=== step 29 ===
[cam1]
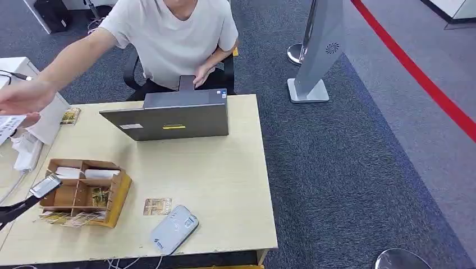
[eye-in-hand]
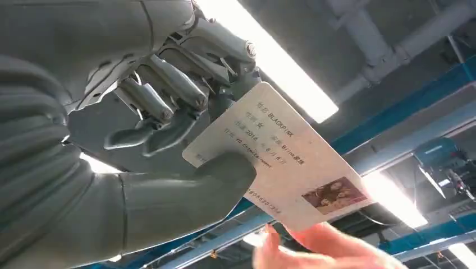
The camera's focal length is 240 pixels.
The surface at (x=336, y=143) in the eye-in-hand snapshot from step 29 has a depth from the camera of 8 feet.
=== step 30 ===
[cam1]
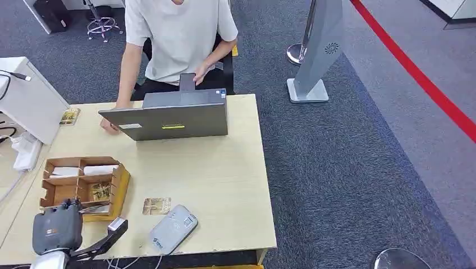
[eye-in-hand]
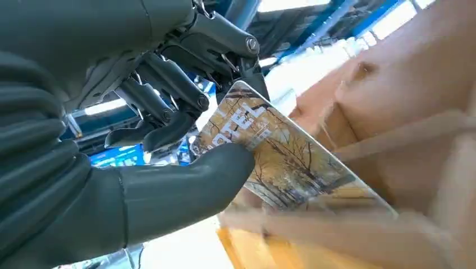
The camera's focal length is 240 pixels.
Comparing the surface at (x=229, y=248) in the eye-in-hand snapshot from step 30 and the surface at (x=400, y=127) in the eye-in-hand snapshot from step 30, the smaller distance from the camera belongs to the surface at (x=400, y=127) in the eye-in-hand snapshot from step 30.
